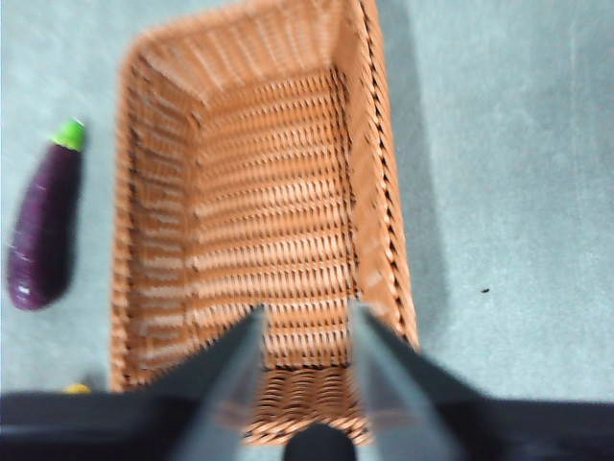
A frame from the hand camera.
1. Which half of the picture would contain the eggplant, right or left, after a flip that keeps the left and right edges where they are?
A. left
B. right
A. left
2. The eggplant should sit in the middle of the final image. Adding canvas is not allowed, only trimming: which side, left or right?
A. right
B. left
A. right
